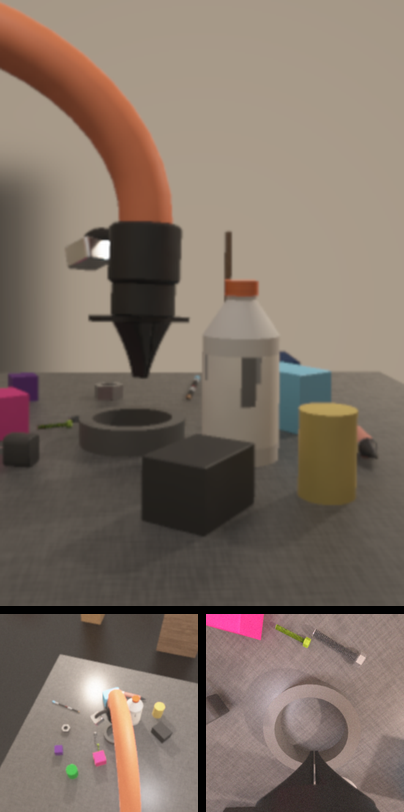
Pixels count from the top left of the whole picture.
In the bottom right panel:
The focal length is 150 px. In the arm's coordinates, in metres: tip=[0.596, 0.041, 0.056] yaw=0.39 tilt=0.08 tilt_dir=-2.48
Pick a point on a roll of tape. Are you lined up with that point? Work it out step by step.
Roll of tape: at (298, 755)
Where the gripper would land: (317, 727)
Gap right in the picture ≈ -0.021 m
Gap up in the picture ≈ -0.031 m
Picture right, in the arm's axes = (cos(yaw), sin(yaw)) = (cos(0.39), sin(0.39)) = (0.925, 0.380)
Picture up, in the arm's axes = (-sin(yaw), cos(yaw)) = (-0.380, 0.925)
Move = gap right * picture right + gap up * picture up = -0.021 * (0.925, 0.380) + (-0.031) * (-0.380, 0.925) = (-0.008, -0.037) m
Target = tip + move = (0.596, 0.041) + (-0.008, -0.037) = (0.588, 0.004) m
Length of the move = sqrt((-0.008)^2 + (-0.037)^2) = 0.038 m
Lined up (within 0.02 m)? 0.038 >= 0.02, so no
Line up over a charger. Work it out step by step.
Charger: at (207, 705)
Where the gripper would land: (317, 727)
Gap right in the picture ≈ -0.111 m
Gap up in the picture ≈ 0.034 m
Picture right, in the arm's axes = (cos(yaw), sin(yaw)) = (cos(0.39), sin(0.39)) = (0.925, 0.380)
Picture up, in the arm's axes = (-sin(yaw), cos(yaw)) = (-0.380, 0.925)
Move = gap right * picture right + gap up * picture up = -0.111 * (0.925, 0.380) + 0.034 * (-0.380, 0.925) = (-0.116, -0.011) m
Target = tip + move = (0.596, 0.041) + (-0.116, -0.011) = (0.480, 0.030) m
Length of the move = sqrt((-0.116)^2 + (-0.011)^2) = 0.117 m
Lined up before the move (within 0.02 m)? 0.117 >= 0.02, so no
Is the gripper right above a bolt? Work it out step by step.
Bolt: at (344, 650)
Where the gripper would land: (317, 727)
Gap right in the picture ≈ 0.026 m
Gap up in the picture ≈ 0.082 m
Picture right, in the arm's axes = (cos(yaw), sin(yaw)) = (cos(0.39), sin(0.39)) = (0.925, 0.380)
Picture up, in the arm's axes = (-sin(yaw), cos(yaw)) = (-0.380, 0.925)
Move = gap right * picture right + gap up * picture up = 0.026 * (0.925, 0.380) + 0.082 * (-0.380, 0.925) = (-0.007, 0.086) m
Target = tip + move = (0.596, 0.041) + (-0.007, 0.086) = (0.589, 0.127) m
Length of the move = sqrt((-0.007)^2 + 0.086^2) = 0.086 m
Lined up (within 0.02 m)? 0.086 >= 0.02, so no
